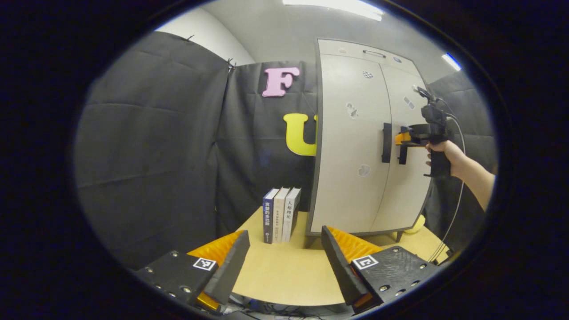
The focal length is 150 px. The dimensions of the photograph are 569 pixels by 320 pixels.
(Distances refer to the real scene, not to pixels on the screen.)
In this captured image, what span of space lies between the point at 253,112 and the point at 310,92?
0.473m

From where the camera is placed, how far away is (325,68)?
1.358ft

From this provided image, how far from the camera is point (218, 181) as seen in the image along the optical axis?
103.1 cm

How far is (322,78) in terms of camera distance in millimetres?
424

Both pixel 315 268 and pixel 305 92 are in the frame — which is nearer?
pixel 315 268

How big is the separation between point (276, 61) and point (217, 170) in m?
1.213

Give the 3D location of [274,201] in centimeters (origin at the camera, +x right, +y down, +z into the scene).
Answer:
(-3.7, 18.6, 57.6)

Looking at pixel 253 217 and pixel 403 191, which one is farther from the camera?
pixel 253 217

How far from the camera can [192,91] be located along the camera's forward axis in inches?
26.61

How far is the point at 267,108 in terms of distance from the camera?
1.006 meters

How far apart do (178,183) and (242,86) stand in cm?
97.4

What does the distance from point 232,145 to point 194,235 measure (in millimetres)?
796

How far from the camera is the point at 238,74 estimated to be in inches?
39.58

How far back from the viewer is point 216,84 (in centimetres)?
88.4

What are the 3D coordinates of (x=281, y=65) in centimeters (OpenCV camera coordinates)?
(-2.3, -99.3, 100.4)

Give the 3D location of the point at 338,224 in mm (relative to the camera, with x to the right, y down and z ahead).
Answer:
(220, 284, 492)

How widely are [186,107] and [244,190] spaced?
31.56 inches

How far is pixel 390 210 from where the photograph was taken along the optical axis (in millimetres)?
437

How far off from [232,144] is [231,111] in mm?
297

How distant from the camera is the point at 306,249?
0.562m

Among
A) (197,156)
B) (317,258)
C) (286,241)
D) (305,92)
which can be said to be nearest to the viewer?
(317,258)

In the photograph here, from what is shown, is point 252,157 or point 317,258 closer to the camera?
point 317,258

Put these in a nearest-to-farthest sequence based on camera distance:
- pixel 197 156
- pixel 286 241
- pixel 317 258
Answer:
pixel 317 258 → pixel 286 241 → pixel 197 156
